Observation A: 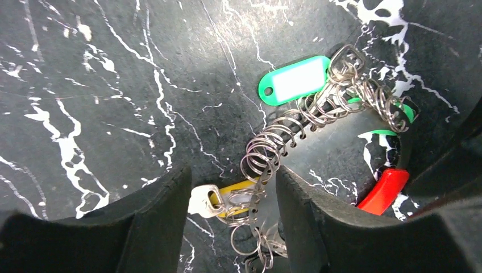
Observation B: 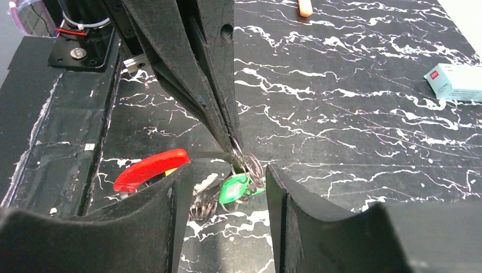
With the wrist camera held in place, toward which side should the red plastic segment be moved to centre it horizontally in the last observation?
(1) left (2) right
2
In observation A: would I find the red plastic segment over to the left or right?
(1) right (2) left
1
